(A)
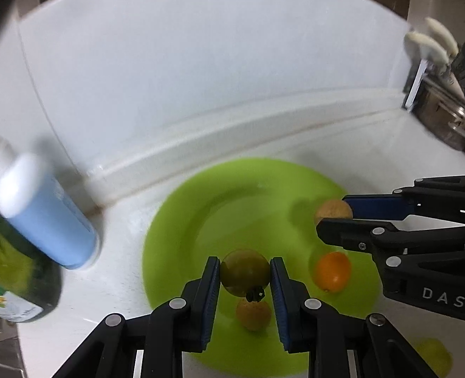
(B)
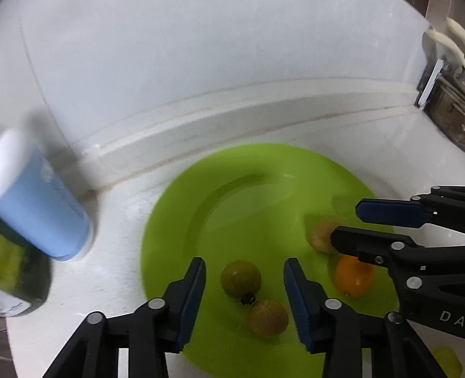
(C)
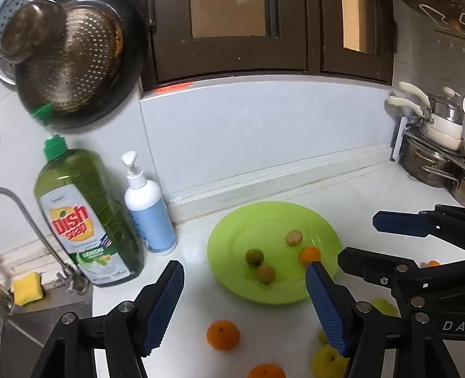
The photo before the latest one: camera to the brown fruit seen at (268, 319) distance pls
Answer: approx. 11.6 cm
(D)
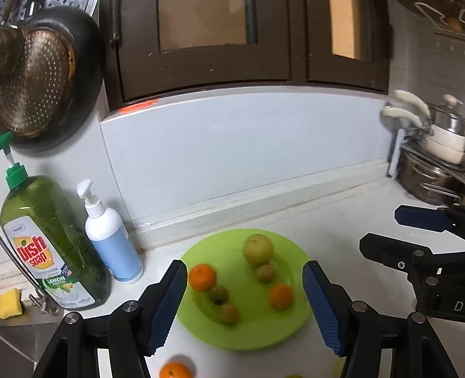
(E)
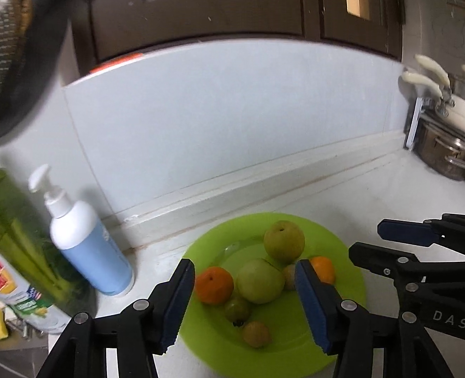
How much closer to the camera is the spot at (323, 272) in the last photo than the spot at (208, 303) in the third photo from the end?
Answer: 7.4 cm
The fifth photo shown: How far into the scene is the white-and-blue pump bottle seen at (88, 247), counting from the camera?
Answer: approx. 17.9 cm
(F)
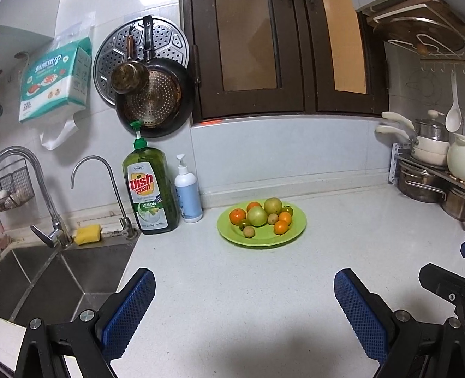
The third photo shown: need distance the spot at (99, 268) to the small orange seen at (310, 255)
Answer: approx. 32.4 cm
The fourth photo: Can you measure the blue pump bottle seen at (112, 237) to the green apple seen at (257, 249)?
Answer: approx. 21.3 cm
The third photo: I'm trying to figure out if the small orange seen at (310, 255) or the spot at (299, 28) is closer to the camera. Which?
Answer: the small orange seen at (310, 255)
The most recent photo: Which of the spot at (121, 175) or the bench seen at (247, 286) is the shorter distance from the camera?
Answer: the bench seen at (247, 286)
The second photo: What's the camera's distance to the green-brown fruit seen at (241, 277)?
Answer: approx. 13.3 cm
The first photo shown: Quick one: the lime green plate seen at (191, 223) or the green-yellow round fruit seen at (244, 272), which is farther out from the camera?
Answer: the lime green plate
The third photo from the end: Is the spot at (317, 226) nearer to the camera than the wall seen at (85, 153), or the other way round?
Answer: the wall seen at (85, 153)
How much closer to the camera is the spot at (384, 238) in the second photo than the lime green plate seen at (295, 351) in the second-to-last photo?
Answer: 6.5 cm
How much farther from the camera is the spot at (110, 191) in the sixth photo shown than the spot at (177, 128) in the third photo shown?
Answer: 27.4 cm
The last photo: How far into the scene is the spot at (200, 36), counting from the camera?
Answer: approx. 55.4 cm
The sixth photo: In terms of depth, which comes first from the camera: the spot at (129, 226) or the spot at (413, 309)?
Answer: the spot at (413, 309)
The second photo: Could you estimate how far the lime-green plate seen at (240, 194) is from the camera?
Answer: approx. 20.3 cm
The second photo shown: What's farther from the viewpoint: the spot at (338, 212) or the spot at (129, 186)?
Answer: the spot at (129, 186)
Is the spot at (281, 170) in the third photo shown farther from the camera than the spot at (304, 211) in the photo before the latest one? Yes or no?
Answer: yes
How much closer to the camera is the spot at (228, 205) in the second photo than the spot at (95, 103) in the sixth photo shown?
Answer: 32.8 cm
